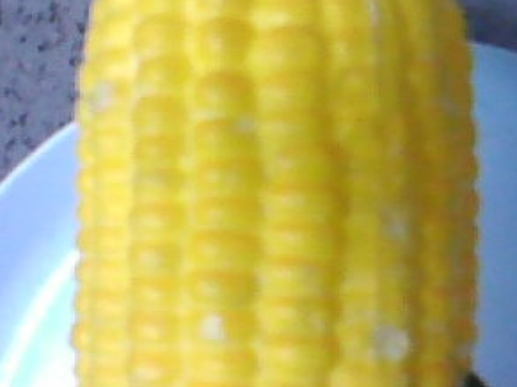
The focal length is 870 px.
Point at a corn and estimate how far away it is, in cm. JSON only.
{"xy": [274, 329], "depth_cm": 8.8}
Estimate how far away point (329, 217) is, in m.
0.09
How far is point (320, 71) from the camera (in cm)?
9.2
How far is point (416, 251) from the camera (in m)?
0.10
